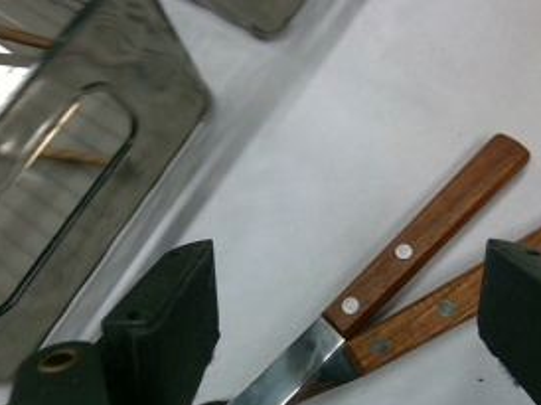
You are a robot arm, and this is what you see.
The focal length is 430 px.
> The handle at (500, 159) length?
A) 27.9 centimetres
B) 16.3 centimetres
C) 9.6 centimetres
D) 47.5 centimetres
C) 9.6 centimetres
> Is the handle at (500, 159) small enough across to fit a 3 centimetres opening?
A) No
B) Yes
B) Yes
